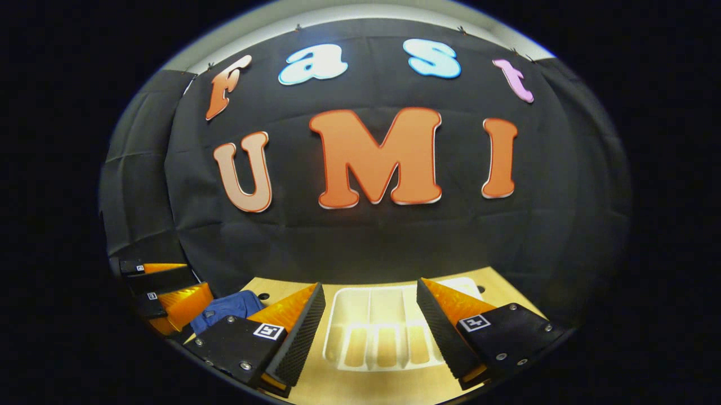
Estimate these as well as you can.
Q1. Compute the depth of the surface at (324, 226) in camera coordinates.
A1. 50.4 centimetres

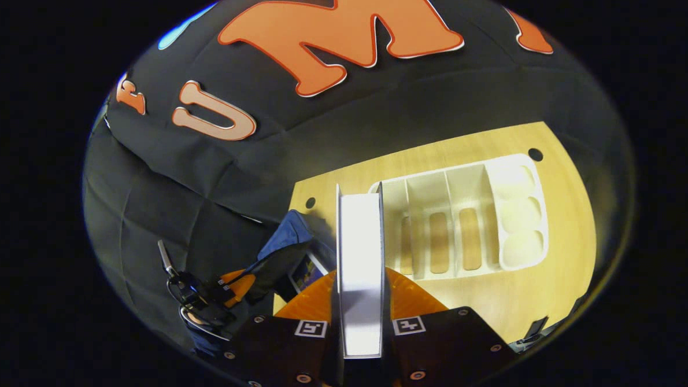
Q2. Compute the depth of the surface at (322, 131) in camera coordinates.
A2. 45.9 centimetres

